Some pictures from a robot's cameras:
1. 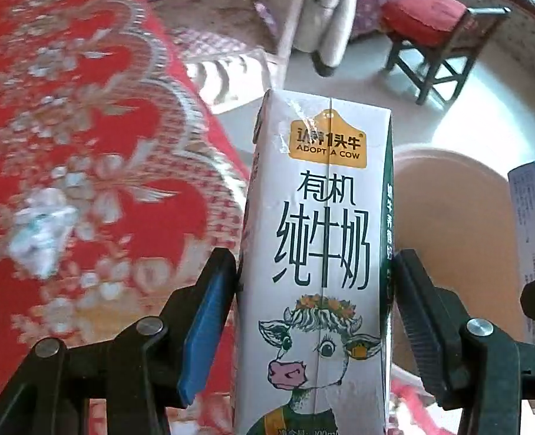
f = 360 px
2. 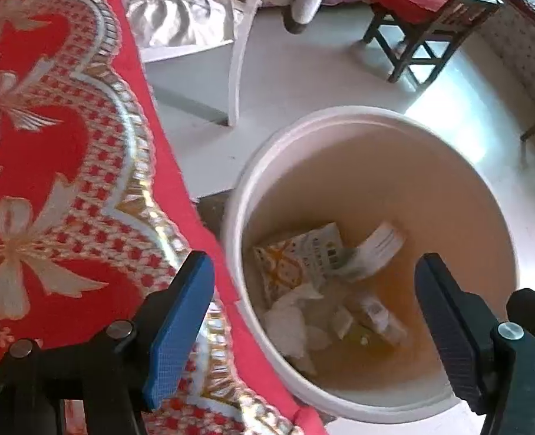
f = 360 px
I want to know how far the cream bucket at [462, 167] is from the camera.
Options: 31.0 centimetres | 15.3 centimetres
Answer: 31.0 centimetres
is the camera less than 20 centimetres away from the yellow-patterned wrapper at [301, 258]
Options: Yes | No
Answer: No
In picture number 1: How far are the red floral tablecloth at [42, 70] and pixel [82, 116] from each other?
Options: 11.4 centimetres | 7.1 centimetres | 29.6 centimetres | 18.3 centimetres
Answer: 11.4 centimetres
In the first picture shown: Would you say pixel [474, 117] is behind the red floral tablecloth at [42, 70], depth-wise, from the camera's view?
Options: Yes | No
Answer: Yes
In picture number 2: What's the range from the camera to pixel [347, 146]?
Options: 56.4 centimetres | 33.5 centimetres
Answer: 33.5 centimetres
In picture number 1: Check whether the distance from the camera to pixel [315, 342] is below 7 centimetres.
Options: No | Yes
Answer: No
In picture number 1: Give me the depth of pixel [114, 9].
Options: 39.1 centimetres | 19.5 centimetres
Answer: 39.1 centimetres
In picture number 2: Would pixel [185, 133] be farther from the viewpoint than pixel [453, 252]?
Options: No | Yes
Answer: Yes
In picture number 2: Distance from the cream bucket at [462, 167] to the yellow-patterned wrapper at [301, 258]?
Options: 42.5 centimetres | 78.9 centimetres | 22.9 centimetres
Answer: 22.9 centimetres
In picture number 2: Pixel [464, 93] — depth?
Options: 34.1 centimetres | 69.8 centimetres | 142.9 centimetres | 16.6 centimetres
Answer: 142.9 centimetres
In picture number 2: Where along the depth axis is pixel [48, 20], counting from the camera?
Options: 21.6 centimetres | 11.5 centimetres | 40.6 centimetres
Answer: 21.6 centimetres
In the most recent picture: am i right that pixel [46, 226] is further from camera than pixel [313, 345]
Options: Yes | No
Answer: No
